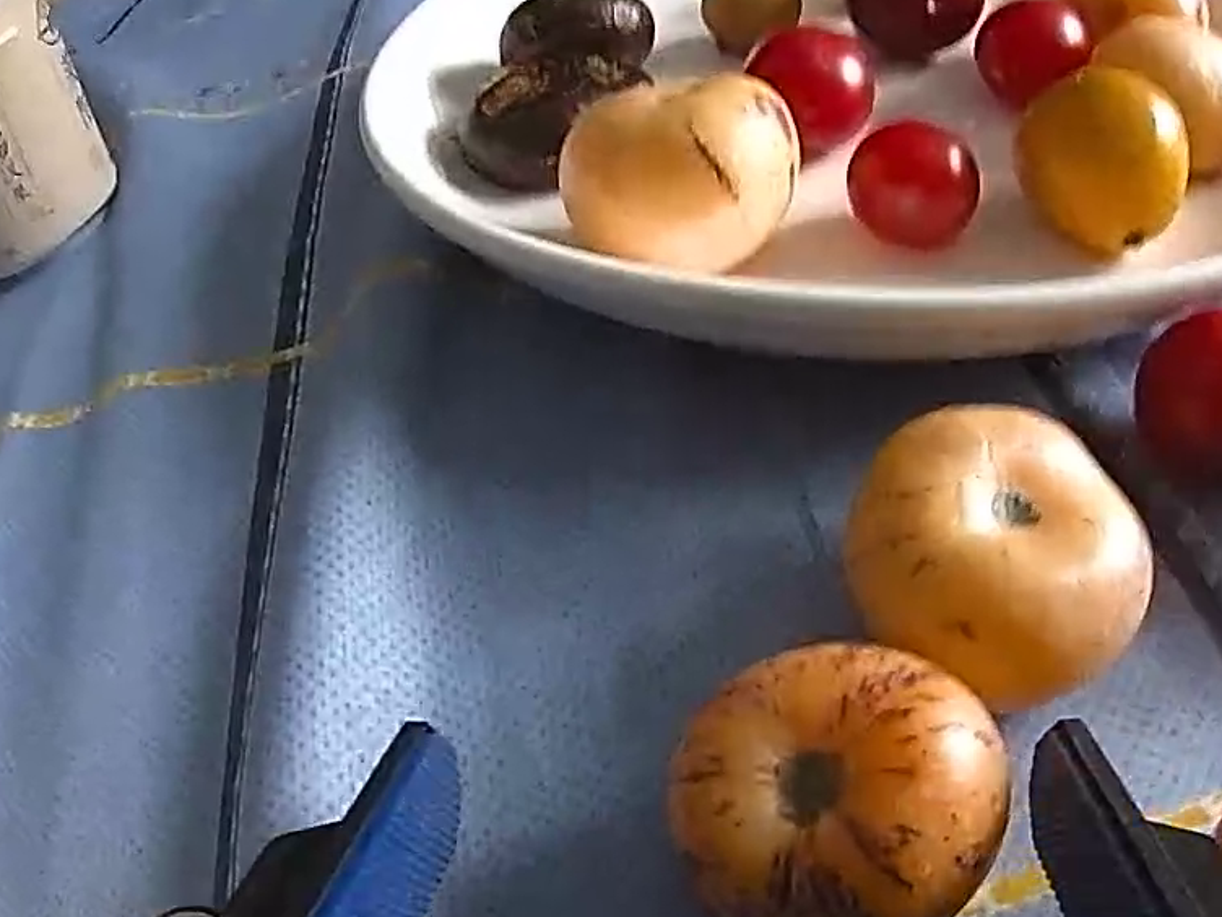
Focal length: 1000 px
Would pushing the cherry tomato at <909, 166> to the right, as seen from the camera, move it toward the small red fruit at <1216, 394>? yes
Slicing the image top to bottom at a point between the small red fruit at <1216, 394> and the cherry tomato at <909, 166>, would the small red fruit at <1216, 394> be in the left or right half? right
